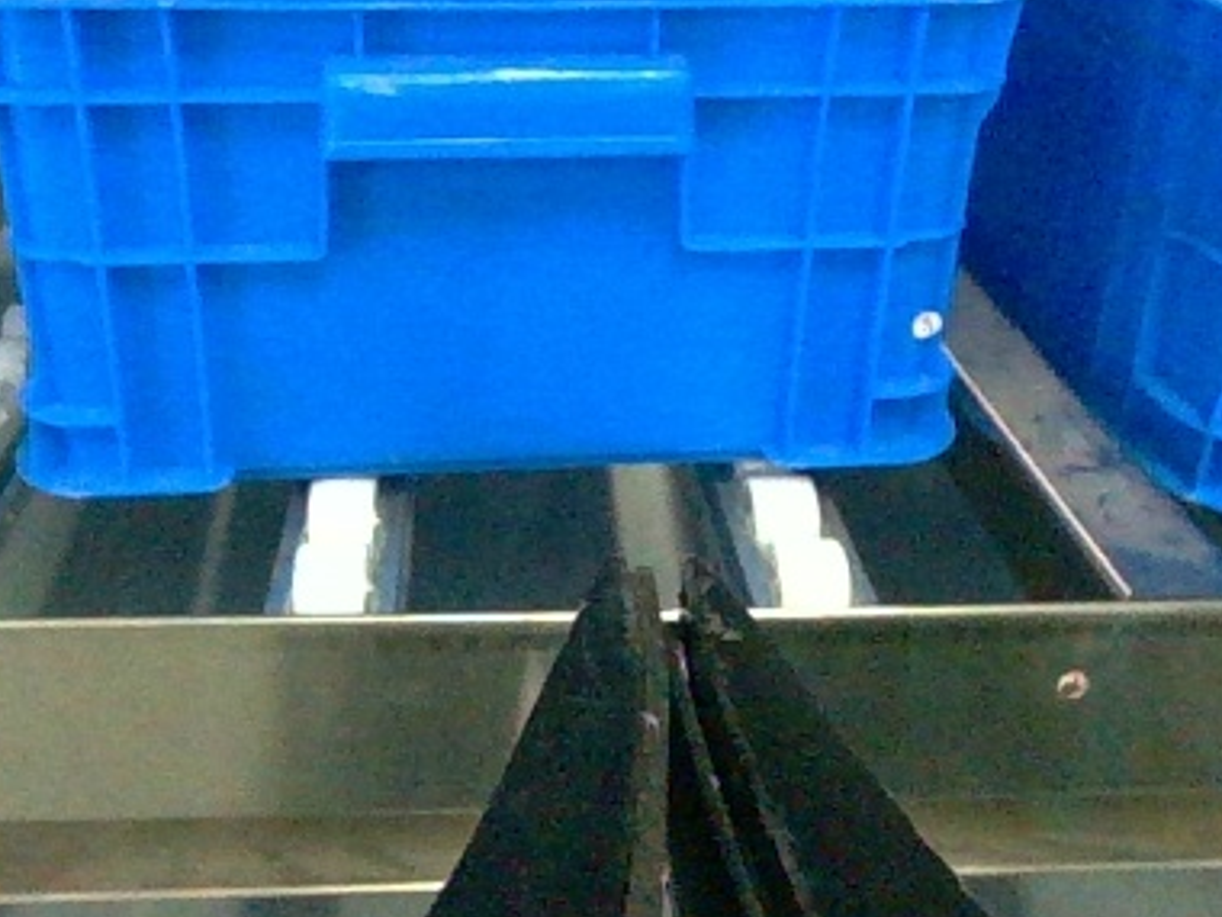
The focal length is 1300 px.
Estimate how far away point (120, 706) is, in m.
0.33
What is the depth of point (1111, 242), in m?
0.46
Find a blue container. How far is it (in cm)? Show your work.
Location: (384, 188)
Edges: (6, 182), (973, 142)
Size in pixels = sqrt((973 - 6)**2 + (182 - 142)**2) = 968 px
Real size ~ 29.0 cm
Depth = focal length * real size / size in pixels = 1300 * 29.0 / 968 = 38.9 cm
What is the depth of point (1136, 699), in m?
0.34
